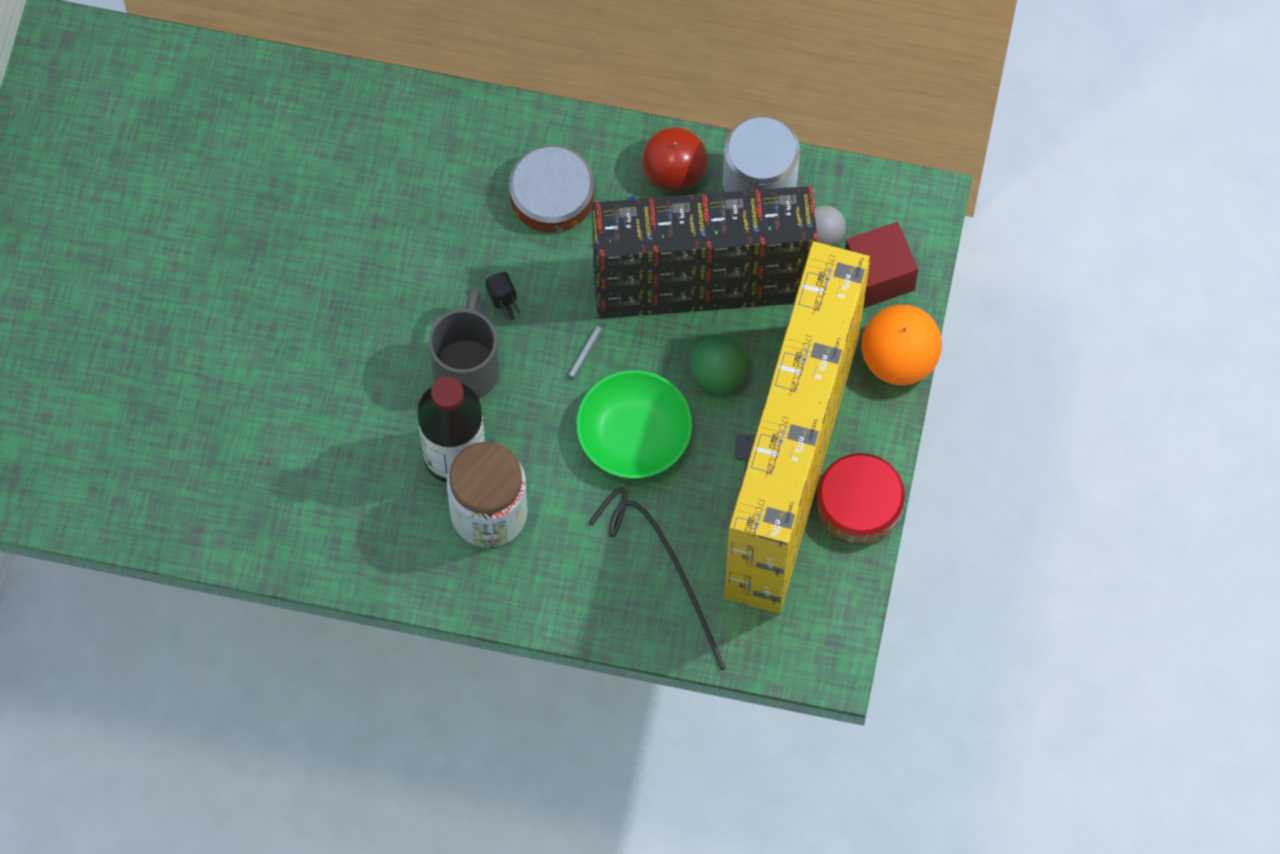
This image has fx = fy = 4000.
Please report the distance between the lens and the spot at pixel (x=673, y=424). Somewhere near 3.93 metres.
Which of the box at (x=795, y=427) and the spot at pixel (x=683, y=712) is at the front, depth-wise? The box at (x=795, y=427).
Estimate the distance from the camera to the ball at (x=719, y=363). Depth: 3.91 metres.
I'd like the distance from the camera to the jar at (x=487, y=494). It's roughly 3.80 metres from the lens.
Could you check if the can at (x=860, y=498) is closer to the camera than 2.2 metres? (yes/no) no
